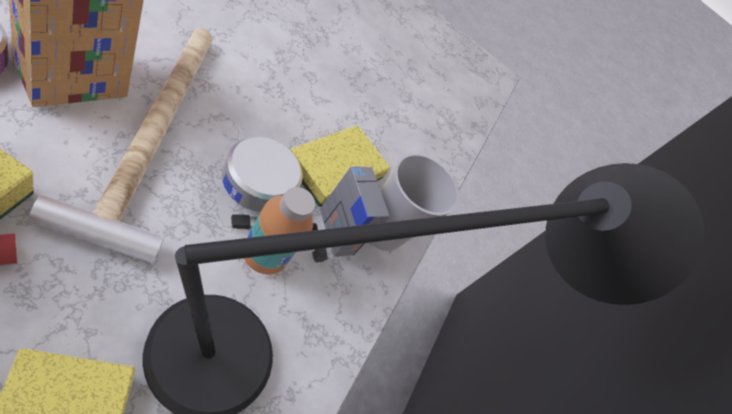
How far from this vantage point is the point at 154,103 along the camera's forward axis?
1.968ft

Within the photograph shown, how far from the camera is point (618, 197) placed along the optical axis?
16.85 inches

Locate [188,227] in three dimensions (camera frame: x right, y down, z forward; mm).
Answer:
(-181, 21, 562)

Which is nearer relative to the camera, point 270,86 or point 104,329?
point 104,329

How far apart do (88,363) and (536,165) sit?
5.827ft

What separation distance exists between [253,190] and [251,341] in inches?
6.28

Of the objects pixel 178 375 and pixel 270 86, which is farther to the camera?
pixel 270 86

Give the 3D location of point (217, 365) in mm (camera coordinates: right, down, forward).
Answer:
(-130, 139, 484)

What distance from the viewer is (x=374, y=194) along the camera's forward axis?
1.890ft

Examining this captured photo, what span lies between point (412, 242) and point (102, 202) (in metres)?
0.353

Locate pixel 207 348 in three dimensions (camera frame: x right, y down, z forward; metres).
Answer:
(-0.131, 0.117, 0.456)

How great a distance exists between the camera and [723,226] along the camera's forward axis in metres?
0.688

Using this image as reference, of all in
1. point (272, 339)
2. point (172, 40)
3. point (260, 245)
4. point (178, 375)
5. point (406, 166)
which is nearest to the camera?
point (260, 245)

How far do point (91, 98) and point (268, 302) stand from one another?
0.289 m

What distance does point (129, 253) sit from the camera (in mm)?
506

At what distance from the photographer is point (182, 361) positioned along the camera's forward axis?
0.473 m

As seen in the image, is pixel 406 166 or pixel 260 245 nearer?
pixel 260 245

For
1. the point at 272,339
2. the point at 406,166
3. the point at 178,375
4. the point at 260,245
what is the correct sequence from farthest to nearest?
the point at 406,166, the point at 272,339, the point at 178,375, the point at 260,245

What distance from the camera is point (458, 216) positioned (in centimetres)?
37.8

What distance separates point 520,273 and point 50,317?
3.063ft

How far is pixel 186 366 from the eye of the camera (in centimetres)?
47.2

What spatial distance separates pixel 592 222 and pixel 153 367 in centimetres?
37.7

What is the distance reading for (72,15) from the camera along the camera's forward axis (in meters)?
0.487
